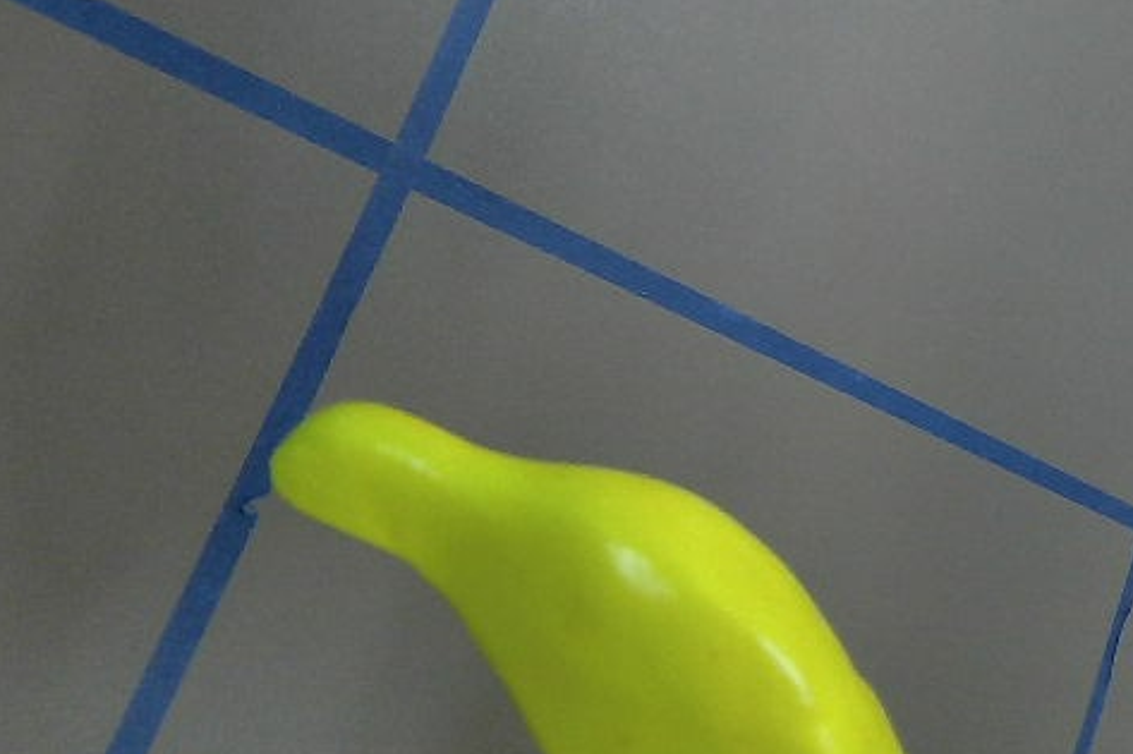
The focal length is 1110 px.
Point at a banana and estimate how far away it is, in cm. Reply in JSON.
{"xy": [674, 669], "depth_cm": 17.0}
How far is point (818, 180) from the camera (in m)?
0.413
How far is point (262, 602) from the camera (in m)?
0.313
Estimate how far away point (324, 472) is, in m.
0.211
